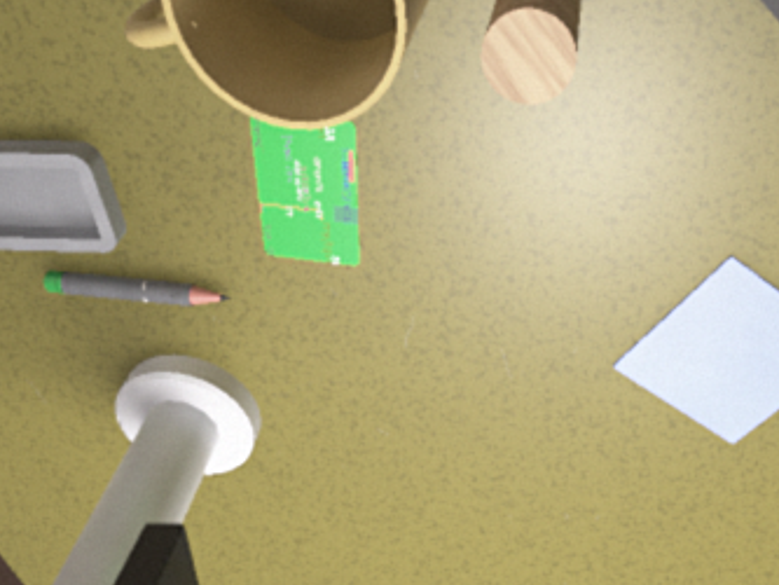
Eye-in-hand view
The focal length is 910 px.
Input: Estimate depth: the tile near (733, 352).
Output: 53.5 cm
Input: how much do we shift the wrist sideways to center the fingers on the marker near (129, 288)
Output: Left: 21.9 cm
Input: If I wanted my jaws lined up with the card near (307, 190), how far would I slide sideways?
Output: Left: 10.6 cm
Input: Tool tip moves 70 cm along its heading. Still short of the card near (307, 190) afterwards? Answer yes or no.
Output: No
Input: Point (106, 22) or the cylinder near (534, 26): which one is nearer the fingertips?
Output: The cylinder near (534, 26)
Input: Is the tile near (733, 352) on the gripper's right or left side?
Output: Right
